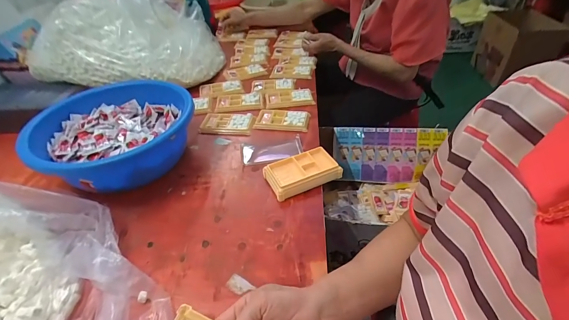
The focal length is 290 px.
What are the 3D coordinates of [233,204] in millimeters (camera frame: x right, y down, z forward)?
(-97, 85, 541)

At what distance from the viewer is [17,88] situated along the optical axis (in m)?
0.867

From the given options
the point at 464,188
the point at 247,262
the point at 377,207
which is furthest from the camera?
the point at 377,207

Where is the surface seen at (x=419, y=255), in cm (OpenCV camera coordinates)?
(12.4, 8.8, 26.3)

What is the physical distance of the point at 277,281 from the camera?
42.7cm

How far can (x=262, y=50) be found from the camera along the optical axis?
1.109 m

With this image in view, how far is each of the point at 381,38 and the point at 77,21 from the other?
100.5cm

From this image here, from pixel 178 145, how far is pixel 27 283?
30.1cm

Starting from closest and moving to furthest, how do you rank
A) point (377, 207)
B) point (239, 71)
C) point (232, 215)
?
point (232, 215) → point (377, 207) → point (239, 71)

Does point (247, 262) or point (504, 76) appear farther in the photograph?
point (504, 76)

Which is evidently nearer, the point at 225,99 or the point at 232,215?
the point at 232,215

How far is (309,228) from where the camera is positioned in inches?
19.54

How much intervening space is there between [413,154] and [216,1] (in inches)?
48.13

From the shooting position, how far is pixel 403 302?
262 millimetres

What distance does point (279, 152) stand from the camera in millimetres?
721

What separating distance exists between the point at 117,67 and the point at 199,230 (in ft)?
1.858

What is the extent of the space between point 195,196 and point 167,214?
0.059 metres

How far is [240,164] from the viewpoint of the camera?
61.5cm

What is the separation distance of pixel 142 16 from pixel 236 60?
0.369 m

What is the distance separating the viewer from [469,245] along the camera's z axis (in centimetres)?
21.9

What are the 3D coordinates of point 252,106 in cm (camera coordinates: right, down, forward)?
(-9.1, -15.2, 80.2)

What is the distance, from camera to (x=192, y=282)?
43.0 cm

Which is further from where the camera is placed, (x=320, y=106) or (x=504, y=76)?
(x=504, y=76)
